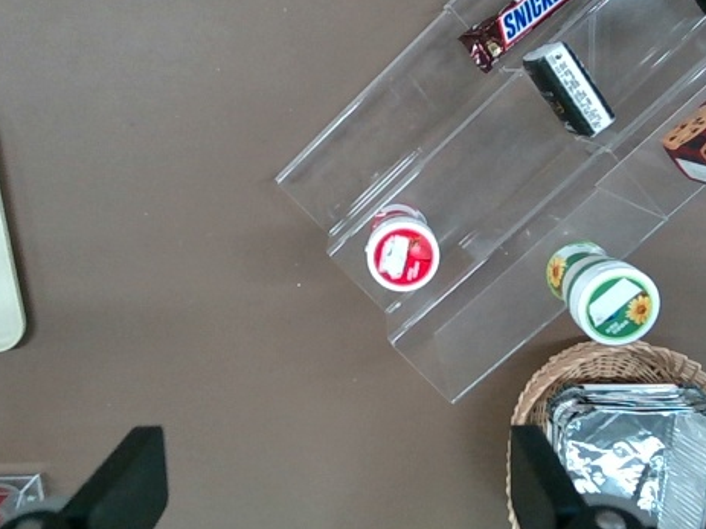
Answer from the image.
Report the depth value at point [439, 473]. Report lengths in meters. 0.686
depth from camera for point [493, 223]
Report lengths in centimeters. 59.9
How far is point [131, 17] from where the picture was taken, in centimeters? 55.6
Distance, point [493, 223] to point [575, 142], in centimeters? 11.1
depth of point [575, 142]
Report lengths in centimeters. 57.0
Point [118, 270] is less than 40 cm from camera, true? No
